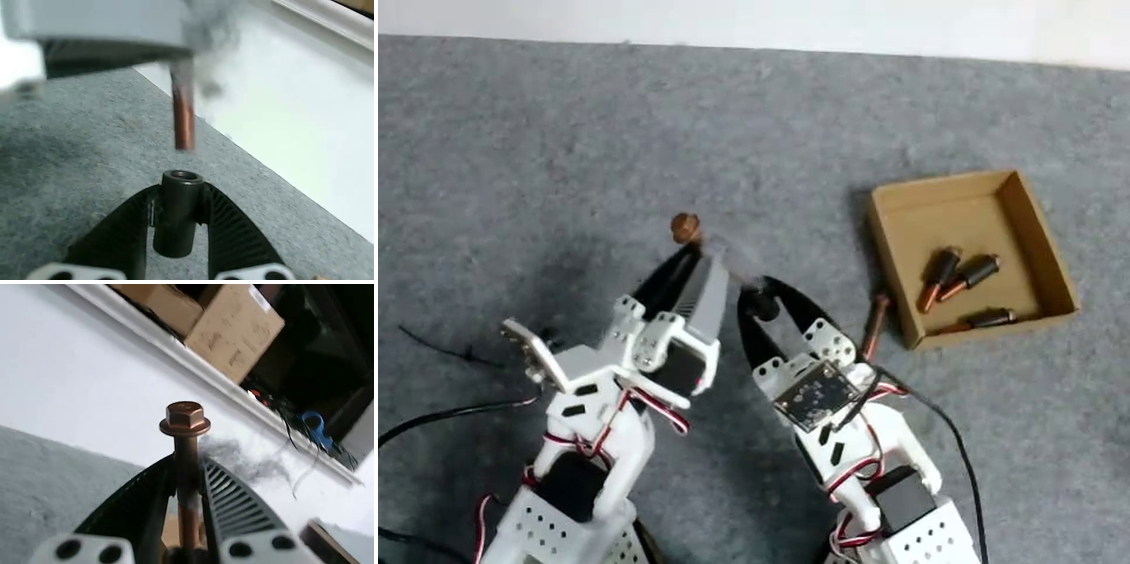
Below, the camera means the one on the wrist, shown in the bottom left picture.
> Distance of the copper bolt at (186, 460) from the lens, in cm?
approx. 12.1 centimeters
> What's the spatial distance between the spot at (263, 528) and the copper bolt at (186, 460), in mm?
approx. 48 millimeters
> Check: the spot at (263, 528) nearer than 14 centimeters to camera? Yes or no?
yes
